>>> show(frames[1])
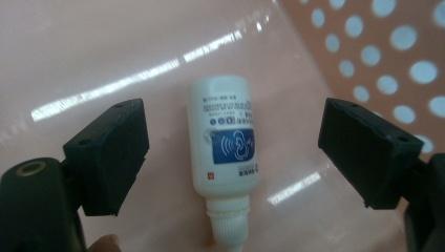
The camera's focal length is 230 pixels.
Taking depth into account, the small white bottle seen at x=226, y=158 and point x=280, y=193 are 5 centimeters apart.
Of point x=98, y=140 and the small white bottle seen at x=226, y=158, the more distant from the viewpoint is the small white bottle seen at x=226, y=158.
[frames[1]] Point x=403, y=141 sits 6 centimeters from the camera.
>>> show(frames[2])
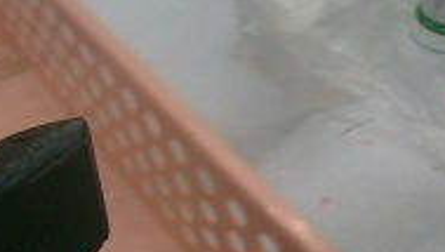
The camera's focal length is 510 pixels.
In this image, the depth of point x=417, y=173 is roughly 24 centimeters.
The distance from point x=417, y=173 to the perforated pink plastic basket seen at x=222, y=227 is 12 centimeters.
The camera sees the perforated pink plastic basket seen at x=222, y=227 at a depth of 16 centimeters.
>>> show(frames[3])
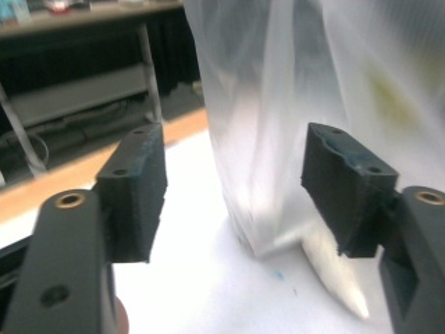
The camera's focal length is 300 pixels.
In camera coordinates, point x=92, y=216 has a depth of 7 centimeters.
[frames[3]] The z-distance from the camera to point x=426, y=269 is 6 centimeters.
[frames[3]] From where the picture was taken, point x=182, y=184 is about 40 centimeters away.
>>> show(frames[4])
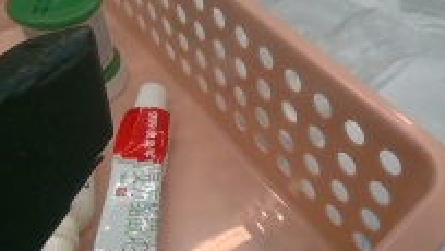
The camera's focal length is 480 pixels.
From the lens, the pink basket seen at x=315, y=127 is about 16 centimeters away.
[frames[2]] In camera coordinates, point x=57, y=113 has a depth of 28 centimeters.
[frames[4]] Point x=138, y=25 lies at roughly 27 centimeters from the camera.
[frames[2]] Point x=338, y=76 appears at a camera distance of 29 centimeters.
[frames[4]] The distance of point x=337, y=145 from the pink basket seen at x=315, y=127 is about 1 centimeter.
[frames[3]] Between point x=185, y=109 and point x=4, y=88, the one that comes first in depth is point x=4, y=88.
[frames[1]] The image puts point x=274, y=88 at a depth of 13 centimeters.
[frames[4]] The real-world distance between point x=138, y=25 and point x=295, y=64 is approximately 14 centimeters.
